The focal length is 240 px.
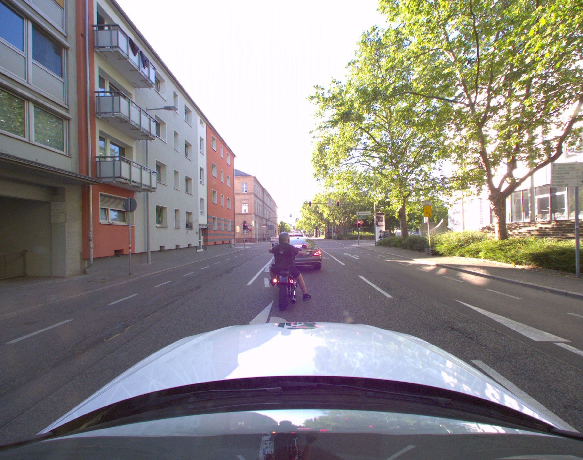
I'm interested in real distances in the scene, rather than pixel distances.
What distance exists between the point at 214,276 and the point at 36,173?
21.2 ft

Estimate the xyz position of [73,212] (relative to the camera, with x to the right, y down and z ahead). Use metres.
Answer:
(-8.51, -0.66, 9.30)

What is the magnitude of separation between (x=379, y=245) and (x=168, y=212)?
20.4 meters

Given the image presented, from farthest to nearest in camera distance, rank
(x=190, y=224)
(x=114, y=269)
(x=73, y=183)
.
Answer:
(x=190, y=224)
(x=114, y=269)
(x=73, y=183)

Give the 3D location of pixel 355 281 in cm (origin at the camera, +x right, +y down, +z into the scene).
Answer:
(202, 161, 735)

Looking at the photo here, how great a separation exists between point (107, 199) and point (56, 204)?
2182 mm

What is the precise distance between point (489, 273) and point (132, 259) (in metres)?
16.0

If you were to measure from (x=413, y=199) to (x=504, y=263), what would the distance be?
12887 millimetres

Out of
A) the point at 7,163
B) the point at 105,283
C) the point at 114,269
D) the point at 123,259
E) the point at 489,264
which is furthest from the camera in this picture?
the point at 123,259

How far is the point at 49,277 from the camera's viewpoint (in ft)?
29.0

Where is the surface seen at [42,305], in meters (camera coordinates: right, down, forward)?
(-6.14, 1.83, 5.85)

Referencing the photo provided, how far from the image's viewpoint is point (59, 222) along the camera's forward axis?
29.5ft

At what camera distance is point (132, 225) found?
12.3 metres

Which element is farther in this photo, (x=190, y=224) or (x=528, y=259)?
(x=190, y=224)

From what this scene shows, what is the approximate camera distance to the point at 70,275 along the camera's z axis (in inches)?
356

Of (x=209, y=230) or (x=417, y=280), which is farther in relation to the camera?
(x=209, y=230)

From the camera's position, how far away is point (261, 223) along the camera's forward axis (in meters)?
57.7

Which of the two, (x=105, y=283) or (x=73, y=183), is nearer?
(x=105, y=283)

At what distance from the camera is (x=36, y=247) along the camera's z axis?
9.17m

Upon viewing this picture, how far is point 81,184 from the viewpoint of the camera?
9339 millimetres

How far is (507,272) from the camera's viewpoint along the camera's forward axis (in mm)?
8364

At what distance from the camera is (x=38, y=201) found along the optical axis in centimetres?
873

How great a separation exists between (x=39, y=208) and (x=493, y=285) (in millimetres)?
16039
